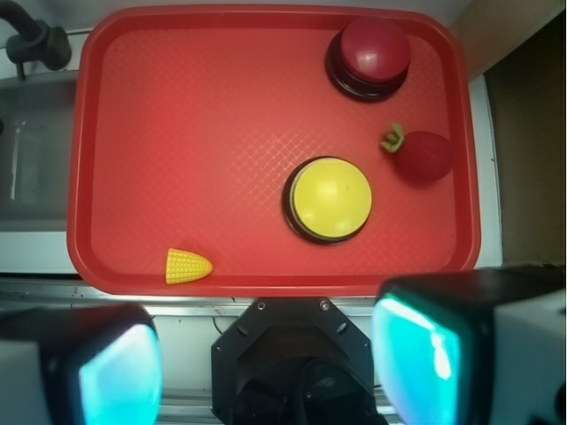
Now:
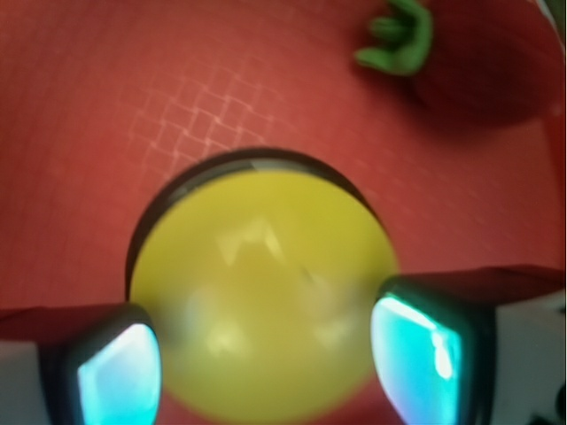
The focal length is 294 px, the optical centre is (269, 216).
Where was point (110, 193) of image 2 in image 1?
[288, 158]
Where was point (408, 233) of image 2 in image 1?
[383, 209]
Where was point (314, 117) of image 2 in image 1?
[361, 158]
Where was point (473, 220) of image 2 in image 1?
[410, 215]
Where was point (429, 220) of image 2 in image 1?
[392, 207]
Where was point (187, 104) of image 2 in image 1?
[322, 140]
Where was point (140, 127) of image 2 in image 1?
[305, 142]
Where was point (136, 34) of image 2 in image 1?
[314, 113]
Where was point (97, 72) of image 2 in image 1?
[298, 120]
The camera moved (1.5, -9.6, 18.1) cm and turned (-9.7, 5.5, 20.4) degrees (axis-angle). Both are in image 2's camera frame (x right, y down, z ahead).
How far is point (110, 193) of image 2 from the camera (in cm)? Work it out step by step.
In image 1: (288, 158)
Lens distortion: small
With the camera's turn undone = (288, 158) rotated by (9.7, -5.5, -20.4) degrees = (229, 107)
Parallax in x = 229 - 110 = 119 px
Pixels from centre = 229 - 269 = -40 px
Depth = (focal length * move right - pixels from centre * move ahead) / parallax = (294 * 1.5 - (-40) * 18.1) / 119 = (441 - (-724)) / 119 = 1165 / 119 = 9.8 cm
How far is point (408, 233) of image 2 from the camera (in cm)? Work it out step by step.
In image 1: (383, 209)
Lens distortion: small
With the camera's turn undone = (383, 209) rotated by (9.7, -5.5, -20.4) degrees = (337, 126)
Parallax in y = 126 - 233 = -107 px
Pixels from centre = 126 - 216 = -90 px
Depth = (focal length * move down - pixels from centre * move ahead) / parallax = (294 * (-9.6) - (-90) * 18.1) / (-107) = (-2822.4 - (-1629)) / (-107) = -1193.4 / (-107) = 11.2 cm
